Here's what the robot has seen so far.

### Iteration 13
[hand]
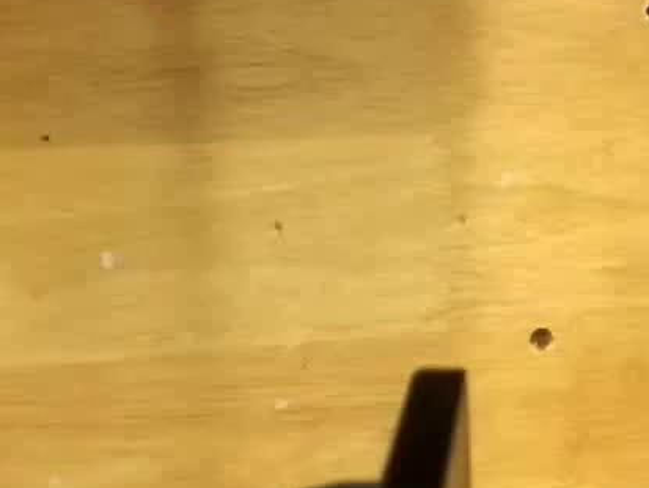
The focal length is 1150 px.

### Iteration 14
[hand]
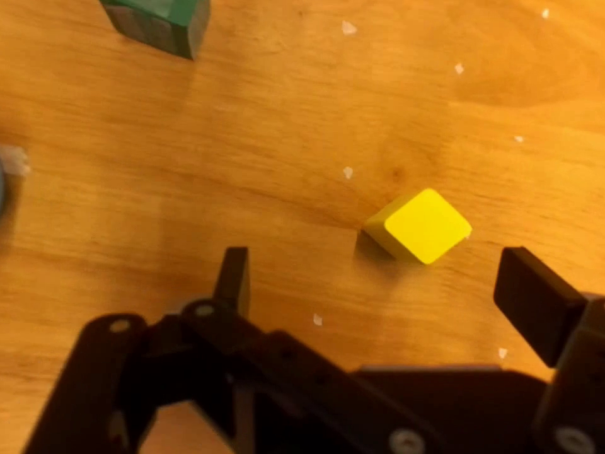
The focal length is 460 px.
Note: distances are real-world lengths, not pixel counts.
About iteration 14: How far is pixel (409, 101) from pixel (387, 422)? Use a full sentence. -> Pixel (409, 101) and pixel (387, 422) sit about 20 centimetres from each other.
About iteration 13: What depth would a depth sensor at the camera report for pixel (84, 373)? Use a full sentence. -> Along the camera's viewing axis, pixel (84, 373) is 43 centimetres out.
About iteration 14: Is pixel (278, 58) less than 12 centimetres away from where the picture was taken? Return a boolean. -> False
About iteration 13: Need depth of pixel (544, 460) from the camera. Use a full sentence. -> Looking through the camera, pixel (544, 460) is about 47 centimetres away.
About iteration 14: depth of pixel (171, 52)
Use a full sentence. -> From the lens, pixel (171, 52) is about 22 centimetres away.
